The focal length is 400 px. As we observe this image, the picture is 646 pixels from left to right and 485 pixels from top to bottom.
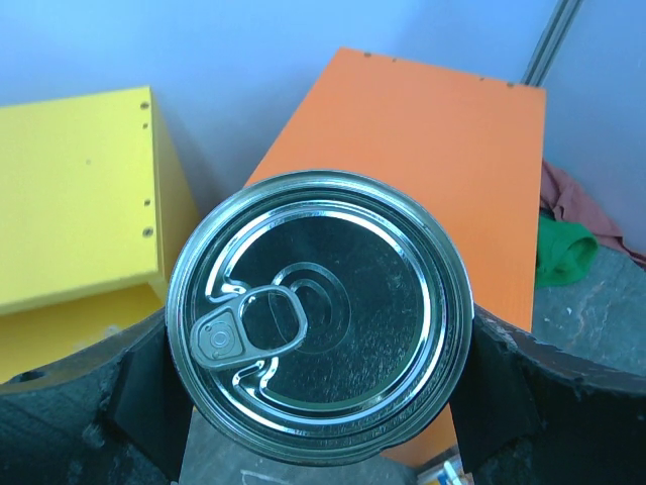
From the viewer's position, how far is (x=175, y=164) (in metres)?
0.457

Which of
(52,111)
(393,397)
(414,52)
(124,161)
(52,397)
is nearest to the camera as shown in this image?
(52,397)

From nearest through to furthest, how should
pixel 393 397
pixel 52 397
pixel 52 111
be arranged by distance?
pixel 52 397 < pixel 393 397 < pixel 52 111

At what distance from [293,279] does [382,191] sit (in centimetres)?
3.5

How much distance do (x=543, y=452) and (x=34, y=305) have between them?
1.036 feet

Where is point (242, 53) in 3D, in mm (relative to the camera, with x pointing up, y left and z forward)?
(238, 109, 495)

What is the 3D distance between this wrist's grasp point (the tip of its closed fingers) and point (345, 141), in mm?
247

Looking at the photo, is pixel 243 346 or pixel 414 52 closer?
pixel 243 346

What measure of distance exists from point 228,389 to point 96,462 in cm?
3.3

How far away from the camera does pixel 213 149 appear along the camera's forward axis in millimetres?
575

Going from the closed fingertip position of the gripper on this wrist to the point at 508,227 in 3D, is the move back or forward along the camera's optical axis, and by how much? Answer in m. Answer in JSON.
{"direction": "forward", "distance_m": 0.162}

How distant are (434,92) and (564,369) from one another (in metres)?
0.398

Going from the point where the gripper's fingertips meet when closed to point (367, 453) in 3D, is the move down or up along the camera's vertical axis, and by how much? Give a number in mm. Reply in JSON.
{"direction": "down", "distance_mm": 32}

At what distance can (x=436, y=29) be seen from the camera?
61.2 cm

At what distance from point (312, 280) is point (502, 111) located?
373 millimetres

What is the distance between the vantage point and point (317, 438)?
9.6 centimetres

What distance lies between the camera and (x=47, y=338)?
0.406 meters

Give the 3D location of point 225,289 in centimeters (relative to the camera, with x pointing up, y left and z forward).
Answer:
(-1.3, 2.8, 10.7)

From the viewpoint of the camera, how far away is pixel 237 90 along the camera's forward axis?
0.528 m

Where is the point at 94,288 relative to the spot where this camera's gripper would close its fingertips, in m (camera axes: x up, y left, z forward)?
(-0.014, 0.164, 0.128)

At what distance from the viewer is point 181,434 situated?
0.109 m

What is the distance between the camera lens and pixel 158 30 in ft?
1.425

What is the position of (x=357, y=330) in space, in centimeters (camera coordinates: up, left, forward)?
(-2.4, -0.8, 10.6)

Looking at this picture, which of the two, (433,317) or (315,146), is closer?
(433,317)

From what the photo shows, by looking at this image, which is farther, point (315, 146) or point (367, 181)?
point (315, 146)

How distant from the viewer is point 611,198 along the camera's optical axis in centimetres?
77.1
